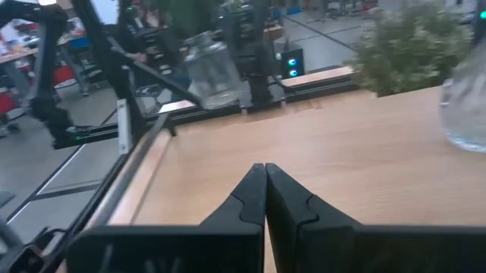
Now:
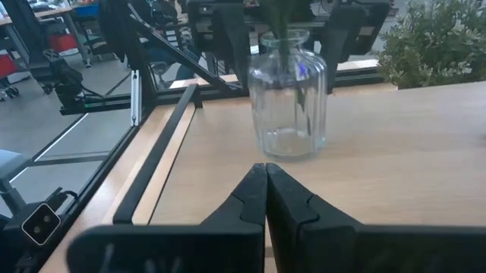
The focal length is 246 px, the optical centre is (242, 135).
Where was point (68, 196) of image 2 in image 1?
[56, 234]
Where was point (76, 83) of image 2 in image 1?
[66, 116]
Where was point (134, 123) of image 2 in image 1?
[124, 152]
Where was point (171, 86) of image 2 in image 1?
[160, 111]
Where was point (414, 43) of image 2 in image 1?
[382, 51]
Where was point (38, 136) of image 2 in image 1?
[39, 170]
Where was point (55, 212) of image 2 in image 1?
[41, 254]
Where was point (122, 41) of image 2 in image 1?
[106, 73]
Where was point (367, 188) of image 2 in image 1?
hidden
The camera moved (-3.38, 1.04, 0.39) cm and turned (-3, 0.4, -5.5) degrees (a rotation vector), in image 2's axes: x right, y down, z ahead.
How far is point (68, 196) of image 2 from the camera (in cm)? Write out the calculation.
In image 1: (56, 234)
Lens distortion: small
With the camera's turn undone = (56, 234) rotated by (3, -0.4, 5.5) degrees = (49, 202)
Disparity in x = 49 - 68 = -19 px
Pixels from centre = 49 - 242 = -193 px
Depth = (focal length × move right - pixels from centre × move ahead) / disparity = (246 × (-3.38) - (-193) × 0.39) / (-19) = (-831.48 - (-75.27)) / (-19) = -756.21 / (-19) = 39.8 cm
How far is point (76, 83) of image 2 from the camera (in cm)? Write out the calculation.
In image 1: (66, 116)
Lens distortion: small
With the camera's turn undone = (66, 116) rotated by (3, -0.4, 5.5) degrees = (65, 86)
Disparity in x = 65 - 76 = -11 px
Pixels from centre = 65 - 242 = -177 px
Depth = (focal length × move right - pixels from centre × move ahead) / disparity = (246 × (-3.38) - (-177) × 0.39) / (-11) = (-831.48 - (-69.03)) / (-11) = -762.45 / (-11) = 69.3 cm
